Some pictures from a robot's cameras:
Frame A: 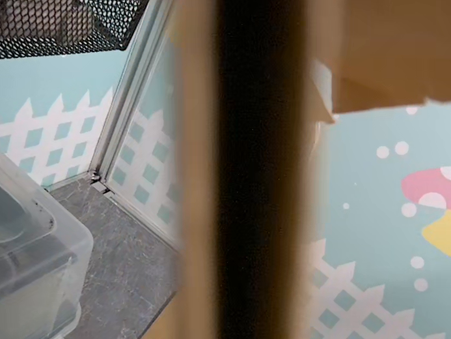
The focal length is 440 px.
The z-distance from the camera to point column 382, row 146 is 66.9 cm.
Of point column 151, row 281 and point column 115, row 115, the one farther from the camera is point column 115, row 115.
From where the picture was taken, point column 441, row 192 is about 64.6 cm away.
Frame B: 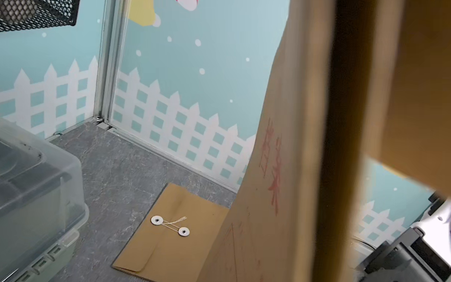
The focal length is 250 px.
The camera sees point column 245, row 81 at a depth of 68.9 cm.
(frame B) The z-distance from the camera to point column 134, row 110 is 83.6 cm.
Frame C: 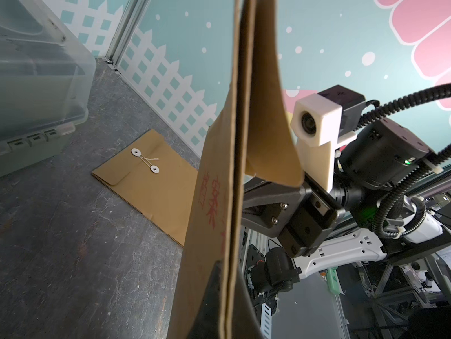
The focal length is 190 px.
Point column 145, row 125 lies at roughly 58.8 cm from the camera.
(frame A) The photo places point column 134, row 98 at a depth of 81.7 cm.
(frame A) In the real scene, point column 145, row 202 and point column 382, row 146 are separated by 46.3 cm, point to point.
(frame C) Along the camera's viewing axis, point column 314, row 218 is 19.5 cm out.
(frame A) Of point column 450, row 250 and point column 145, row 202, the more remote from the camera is point column 145, row 202.
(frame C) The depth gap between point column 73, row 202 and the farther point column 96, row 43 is 27.1 cm.
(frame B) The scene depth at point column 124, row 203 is 60.7 cm.
